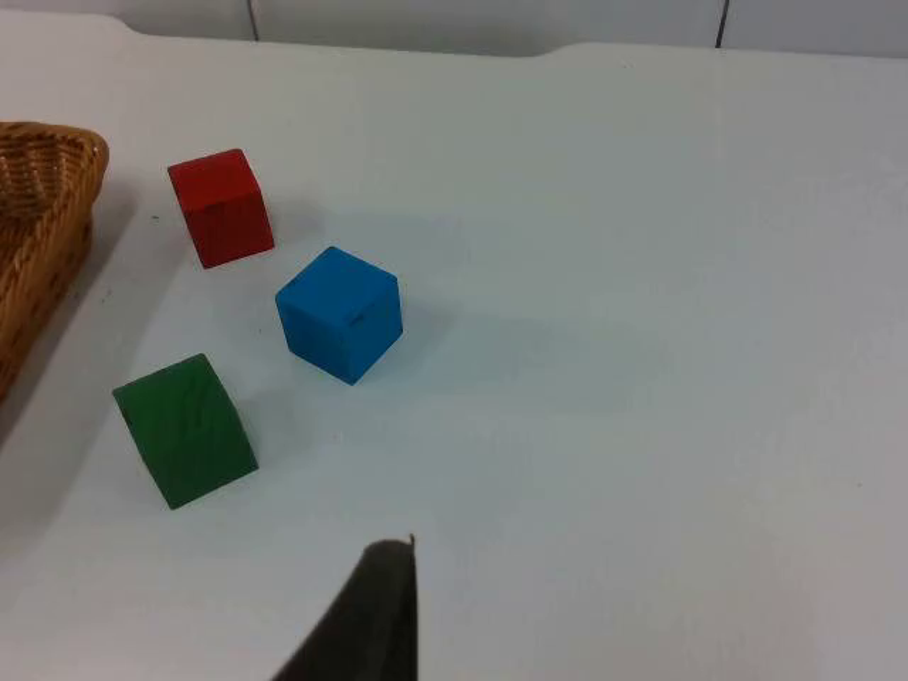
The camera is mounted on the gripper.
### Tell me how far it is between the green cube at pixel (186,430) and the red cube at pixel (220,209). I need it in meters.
Straight line: 0.175 meters.

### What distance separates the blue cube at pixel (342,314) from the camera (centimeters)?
About 47.1 centimeters from the camera.

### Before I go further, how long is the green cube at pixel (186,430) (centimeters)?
About 6.9 centimeters.

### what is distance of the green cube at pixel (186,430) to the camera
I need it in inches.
Maybe 16.7 inches.

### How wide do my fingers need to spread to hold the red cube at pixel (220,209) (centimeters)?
4.8 centimeters wide.

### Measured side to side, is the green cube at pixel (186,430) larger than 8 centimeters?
no

